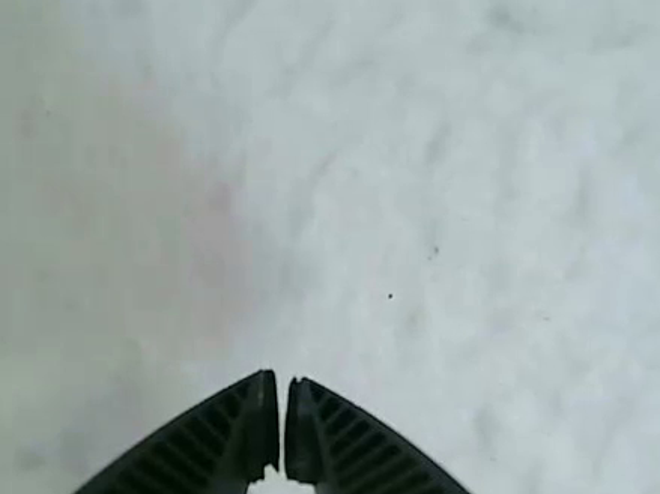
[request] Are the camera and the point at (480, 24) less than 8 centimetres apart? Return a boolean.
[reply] False
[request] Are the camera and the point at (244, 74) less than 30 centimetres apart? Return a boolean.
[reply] True
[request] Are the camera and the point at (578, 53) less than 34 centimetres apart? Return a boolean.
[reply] True
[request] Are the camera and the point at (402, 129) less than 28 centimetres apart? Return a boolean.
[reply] True
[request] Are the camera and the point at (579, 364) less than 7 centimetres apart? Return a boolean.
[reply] False
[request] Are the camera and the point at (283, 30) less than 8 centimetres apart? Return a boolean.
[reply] False
